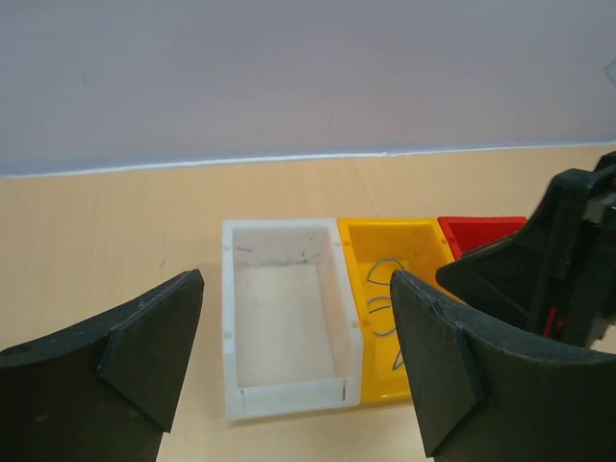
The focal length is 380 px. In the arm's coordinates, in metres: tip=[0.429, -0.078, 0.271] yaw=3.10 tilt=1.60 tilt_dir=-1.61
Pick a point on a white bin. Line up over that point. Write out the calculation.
White bin: pixel (292, 332)
Where the gripper would land: (266, 434)
Offset right in the image: about 0.019 m
Offset up in the image: about 0.100 m
Image right, in the arm's axes = (cos(yaw), sin(yaw)) = (cos(3.10), sin(3.10)) = (-0.999, 0.042)
Image up, in the arm's axes = (-sin(yaw), cos(yaw)) = (-0.042, -0.999)
Move = offset right * image right + offset up * image up = 0.019 * (-0.999, 0.042) + 0.100 * (-0.042, -0.999) = (-0.023, -0.099) m
New position = tip + move = (0.429, -0.078) + (-0.023, -0.099) = (0.406, -0.177) m
Distance to move = sqrt((-0.023)^2 + (-0.099)^2) = 0.102 m
Lined up before the move (within 0.02 m)? 0.102 >= 0.02, so no
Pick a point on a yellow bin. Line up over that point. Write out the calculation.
Yellow bin: pixel (379, 245)
Where the gripper would land: (266, 434)
Offset right in the image: about 0.116 m
Offset up in the image: about 0.196 m
Image right, in the arm's axes = (cos(yaw), sin(yaw)) = (cos(3.10), sin(3.10)) = (-0.999, 0.042)
Image up, in the arm's axes = (-sin(yaw), cos(yaw)) = (-0.042, -0.999)
Move = offset right * image right + offset up * image up = 0.116 * (-0.999, 0.042) + 0.196 * (-0.042, -0.999) = (-0.124, -0.191) m
New position = tip + move = (0.429, -0.078) + (-0.124, -0.191) = (0.305, -0.269) m
Distance to move = sqrt((-0.124)^2 + (-0.191)^2) = 0.228 m
Lined up before the move (within 0.02 m)? 0.228 >= 0.02, so no
